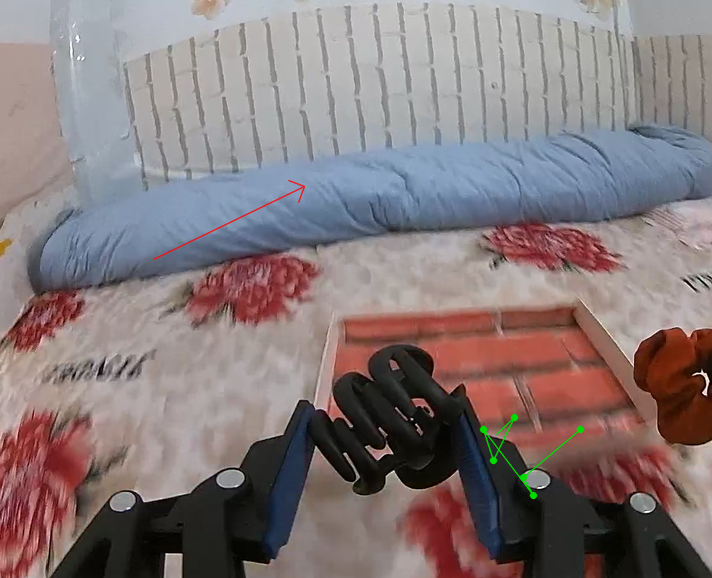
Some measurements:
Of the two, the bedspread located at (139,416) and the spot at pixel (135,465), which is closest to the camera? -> The spot at pixel (135,465)
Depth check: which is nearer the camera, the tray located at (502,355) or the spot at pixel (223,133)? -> The tray located at (502,355)
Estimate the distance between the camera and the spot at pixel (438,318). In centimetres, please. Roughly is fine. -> 47 centimetres
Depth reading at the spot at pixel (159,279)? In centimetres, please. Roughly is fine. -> 75 centimetres
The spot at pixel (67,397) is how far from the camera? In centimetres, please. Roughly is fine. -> 41 centimetres
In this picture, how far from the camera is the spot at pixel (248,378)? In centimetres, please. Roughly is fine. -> 42 centimetres
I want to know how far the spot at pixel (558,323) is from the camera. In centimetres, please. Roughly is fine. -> 44 centimetres
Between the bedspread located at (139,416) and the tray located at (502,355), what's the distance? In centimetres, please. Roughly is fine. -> 44 centimetres
